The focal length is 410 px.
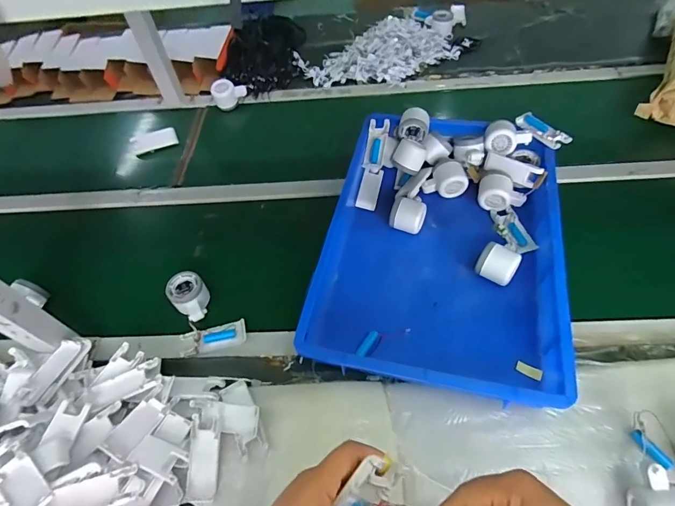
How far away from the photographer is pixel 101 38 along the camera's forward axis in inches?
47.32

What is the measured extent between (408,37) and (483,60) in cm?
20.7

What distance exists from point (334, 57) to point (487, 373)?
0.89 m

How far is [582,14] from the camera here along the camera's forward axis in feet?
3.79

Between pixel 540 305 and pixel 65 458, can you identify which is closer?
pixel 65 458

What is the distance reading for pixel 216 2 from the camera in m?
0.26

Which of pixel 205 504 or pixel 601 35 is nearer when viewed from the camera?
pixel 205 504

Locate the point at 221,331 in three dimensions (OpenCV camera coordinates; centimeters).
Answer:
(-18.8, 12.6, 65.8)

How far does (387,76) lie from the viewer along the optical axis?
3.392 feet

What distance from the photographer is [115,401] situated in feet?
1.83

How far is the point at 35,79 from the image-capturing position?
3.733 feet

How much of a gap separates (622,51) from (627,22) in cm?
11.3

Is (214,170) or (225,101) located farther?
(225,101)

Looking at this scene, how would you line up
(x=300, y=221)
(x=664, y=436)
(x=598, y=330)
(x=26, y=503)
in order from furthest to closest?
(x=300, y=221) > (x=598, y=330) > (x=664, y=436) > (x=26, y=503)

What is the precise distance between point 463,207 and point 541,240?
0.15 m

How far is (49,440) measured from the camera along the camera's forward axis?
0.51m

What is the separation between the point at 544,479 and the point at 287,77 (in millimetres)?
1030

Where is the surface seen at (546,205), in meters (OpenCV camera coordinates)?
(0.359, -0.081, 0.699)

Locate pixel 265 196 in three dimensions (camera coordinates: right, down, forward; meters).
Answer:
(-0.149, -0.116, 0.842)

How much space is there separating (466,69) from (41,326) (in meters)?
1.08

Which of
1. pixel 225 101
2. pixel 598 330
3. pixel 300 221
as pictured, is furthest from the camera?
pixel 225 101

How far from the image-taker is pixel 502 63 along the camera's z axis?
1037mm

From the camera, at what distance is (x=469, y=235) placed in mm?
748
